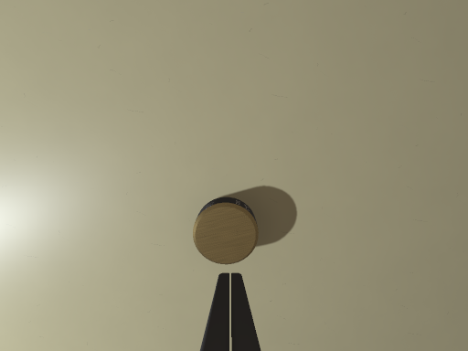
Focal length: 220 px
gripper-frame offset to the spot at [70, 344]? Answer: 25.4 centimetres to the left / 23.6 centimetres down / 16.1 centimetres forward
Q: how far are the fingertips from the can? Answer: about 12.9 centimetres
To center the spot at [143, 144] on the gripper's axis, what sideways and vertical motion is required? Answer: 11.6 centimetres to the left / 7.8 centimetres up
Along the tool's pointing axis, how far past the tip is the spot at [143, 144]? Answer: about 16.5 centimetres
Estimate the distance between the fingertips and the spot at [429, 318]. Answer: about 39.2 centimetres
